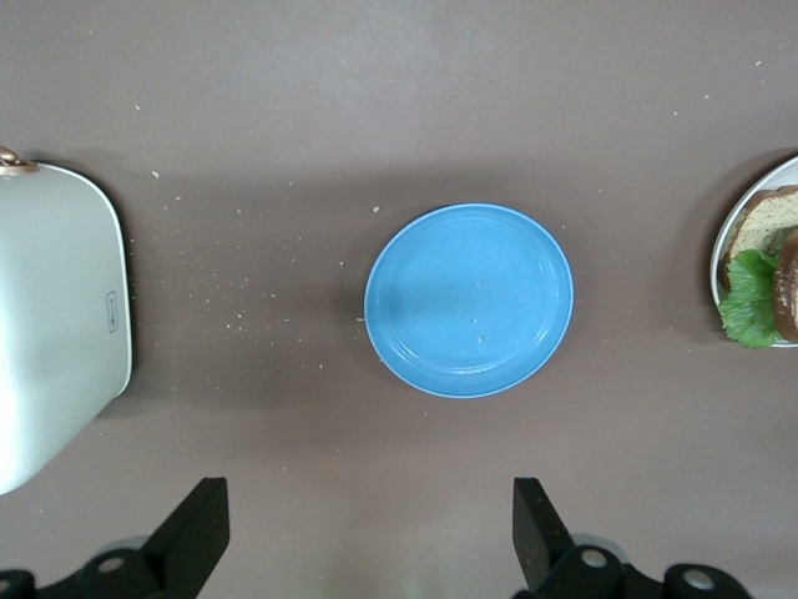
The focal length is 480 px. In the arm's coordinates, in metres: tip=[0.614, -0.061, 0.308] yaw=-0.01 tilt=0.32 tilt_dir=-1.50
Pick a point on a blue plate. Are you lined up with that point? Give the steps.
Blue plate: pixel (469, 290)
Spot straight below the gripper: (381, 237)
Gap right in the image ~ 0.084 m
Gap up in the image ~ -0.054 m
Image right, in the arm's axes = (cos(yaw), sin(yaw)) = (cos(-0.01), sin(-0.01)) = (1.000, -0.010)
Image up, in the arm's axes = (-sin(yaw), cos(yaw)) = (0.010, 1.000)
Move = gap right * image right + gap up * image up = 0.084 * (1.000, -0.010) + (-0.054) * (0.010, 1.000) = (0.083, -0.055) m
Target = tip + move = (0.614, -0.061) + (0.083, -0.055) = (0.697, -0.116) m
Length of the move = sqrt(0.083**2 + (-0.055)**2) = 0.100 m
Lined up (within 0.02 m)? 0.100 >= 0.02, so no
